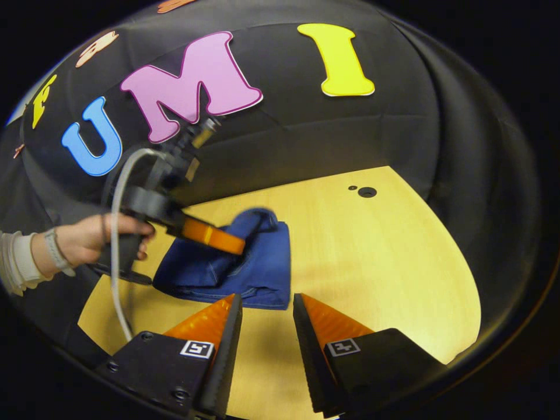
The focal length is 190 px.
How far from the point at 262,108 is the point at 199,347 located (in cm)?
52.3

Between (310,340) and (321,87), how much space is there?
543mm

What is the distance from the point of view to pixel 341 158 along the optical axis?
552 mm

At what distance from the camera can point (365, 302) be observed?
0.870ft

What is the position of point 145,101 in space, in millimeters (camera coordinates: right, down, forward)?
(-373, -363, 342)

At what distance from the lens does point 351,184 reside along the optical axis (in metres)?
0.54

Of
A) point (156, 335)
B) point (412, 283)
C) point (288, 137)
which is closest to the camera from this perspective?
point (156, 335)

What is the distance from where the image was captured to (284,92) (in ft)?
1.28

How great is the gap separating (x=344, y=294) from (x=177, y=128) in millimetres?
618

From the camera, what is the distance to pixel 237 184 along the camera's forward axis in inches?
23.75

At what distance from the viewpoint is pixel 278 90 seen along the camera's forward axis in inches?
15.16

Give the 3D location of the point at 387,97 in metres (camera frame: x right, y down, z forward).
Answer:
(0.330, -0.374, 0.385)

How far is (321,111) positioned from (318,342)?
53.2 centimetres

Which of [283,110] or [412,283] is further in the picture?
[283,110]

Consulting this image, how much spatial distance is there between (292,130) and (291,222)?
0.942 ft

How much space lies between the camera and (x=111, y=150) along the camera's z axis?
1.378 feet

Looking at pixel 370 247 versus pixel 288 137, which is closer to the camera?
pixel 370 247

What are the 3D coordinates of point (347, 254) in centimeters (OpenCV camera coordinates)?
(14.3, 10.2, 35.9)

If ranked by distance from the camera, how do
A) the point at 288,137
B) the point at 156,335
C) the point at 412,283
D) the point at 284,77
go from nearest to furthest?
the point at 156,335 → the point at 412,283 → the point at 284,77 → the point at 288,137

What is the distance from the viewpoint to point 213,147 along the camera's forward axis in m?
0.49

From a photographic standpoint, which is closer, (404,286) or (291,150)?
(404,286)

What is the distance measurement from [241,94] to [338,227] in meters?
0.45

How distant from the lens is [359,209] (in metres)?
0.45
